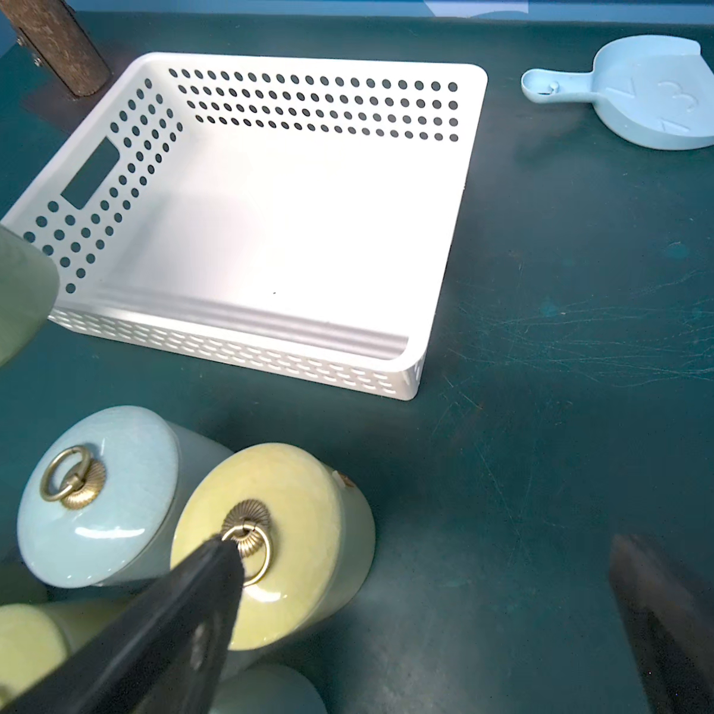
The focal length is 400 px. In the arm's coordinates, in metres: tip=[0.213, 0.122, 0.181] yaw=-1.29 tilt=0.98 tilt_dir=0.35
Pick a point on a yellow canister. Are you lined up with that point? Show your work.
Yellow canister: at (273, 499)
Spot straight below the gripper: (447, 578)
Error right in the picture ≈ -0.076 m
Error up in the picture ≈ 0.028 m
Picture right, in the arm's axes = (cos(yaw), sin(yaw)) = (cos(-1.29), sin(-1.29)) = (0.277, -0.961)
Picture up, in the arm's axes = (-sin(yaw), cos(yaw)) = (0.961, 0.277)
Move = error right × picture right + error up × picture up = -0.076 × (0.277, -0.961) + 0.028 × (0.961, 0.277) = (0.006, 0.081) m
New position = tip + move = (0.213, 0.122) + (0.006, 0.081) = (0.219, 0.203) m
Distance to move = √(0.006² + 0.081²) = 0.081 m
Lined up (within 0.02 m)? 0.081 ≥ 0.02, so no
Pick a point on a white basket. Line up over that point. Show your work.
White basket: at (253, 246)
Spot straight below the gripper: (447, 578)
Error right in the picture ≈ -0.175 m
Error up in the picture ≈ 0.253 m
Picture right, in the arm's axes = (cos(yaw), sin(yaw)) = (cos(-1.29), sin(-1.29)) = (0.277, -0.961)
Picture up, in the arm's axes = (-sin(yaw), cos(yaw)) = (0.961, 0.277)
Move = error right × picture right + error up × picture up = -0.175 × (0.277, -0.961) + 0.253 × (0.961, 0.277) = (0.195, 0.238) m
New position = tip + move = (0.213, 0.122) + (0.195, 0.238) = (0.408, 0.360) m
Distance to move = √(0.195² + 0.238²) = 0.308 m
Lined up already (within 0.02 m)? 0.308 ≥ 0.02, so no
